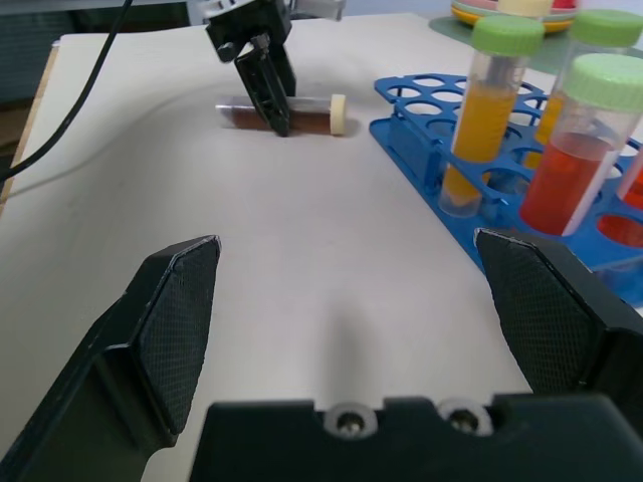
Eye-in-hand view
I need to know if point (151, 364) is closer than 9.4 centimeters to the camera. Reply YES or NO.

YES

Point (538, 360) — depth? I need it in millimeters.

about 74 millimeters

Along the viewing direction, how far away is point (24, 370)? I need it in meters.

about 0.173 meters

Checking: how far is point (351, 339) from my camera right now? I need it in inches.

about 7.3 inches

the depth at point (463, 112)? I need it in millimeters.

about 225 millimeters

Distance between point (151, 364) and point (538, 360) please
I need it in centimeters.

about 7.0 centimeters

